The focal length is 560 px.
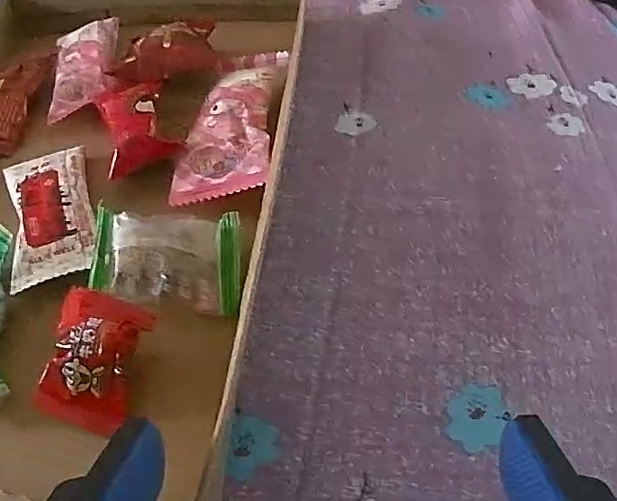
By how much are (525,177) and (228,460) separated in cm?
16.7

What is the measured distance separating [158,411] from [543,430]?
0.110 m

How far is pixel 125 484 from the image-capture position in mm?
86

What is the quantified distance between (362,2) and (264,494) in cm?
29.8

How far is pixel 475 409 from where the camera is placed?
0.524 ft

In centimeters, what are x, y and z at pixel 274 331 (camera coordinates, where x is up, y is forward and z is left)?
(-2.6, 18.0, 1.1)

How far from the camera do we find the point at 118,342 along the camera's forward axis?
15.7 centimetres

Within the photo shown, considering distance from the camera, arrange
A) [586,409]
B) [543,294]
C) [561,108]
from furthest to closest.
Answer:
[561,108], [543,294], [586,409]

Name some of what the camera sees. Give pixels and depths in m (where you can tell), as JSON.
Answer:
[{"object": "pink packet", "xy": [227, 144], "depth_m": 0.221}, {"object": "red packet", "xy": [91, 361], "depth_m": 0.153}, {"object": "shallow cardboard tray", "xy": [259, 202]}]

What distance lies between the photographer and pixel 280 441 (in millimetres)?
155

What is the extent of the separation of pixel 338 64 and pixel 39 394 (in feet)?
0.709

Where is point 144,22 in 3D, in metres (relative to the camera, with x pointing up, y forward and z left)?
(0.144, 0.321, 0.103)

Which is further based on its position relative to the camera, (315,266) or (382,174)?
(382,174)

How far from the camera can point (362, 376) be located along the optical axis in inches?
6.65

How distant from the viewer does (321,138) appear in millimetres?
245

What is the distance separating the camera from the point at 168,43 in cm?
24.7

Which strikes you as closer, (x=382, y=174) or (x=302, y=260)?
(x=302, y=260)

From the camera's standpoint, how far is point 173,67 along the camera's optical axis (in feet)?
0.816
